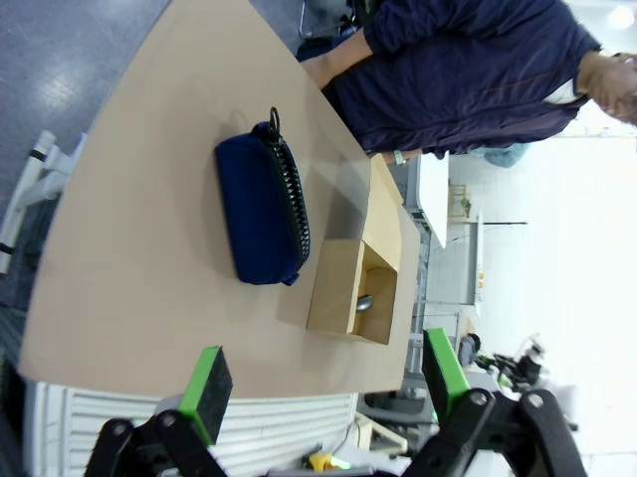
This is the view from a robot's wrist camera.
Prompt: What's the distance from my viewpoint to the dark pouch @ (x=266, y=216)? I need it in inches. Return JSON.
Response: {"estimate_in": 18.2}

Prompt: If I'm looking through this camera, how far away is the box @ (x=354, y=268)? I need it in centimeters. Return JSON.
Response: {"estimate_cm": 66.2}

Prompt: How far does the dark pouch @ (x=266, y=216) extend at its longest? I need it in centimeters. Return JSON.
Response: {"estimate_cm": 20.2}

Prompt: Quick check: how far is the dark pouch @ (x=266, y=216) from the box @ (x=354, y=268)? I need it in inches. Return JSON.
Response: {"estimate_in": 10.0}

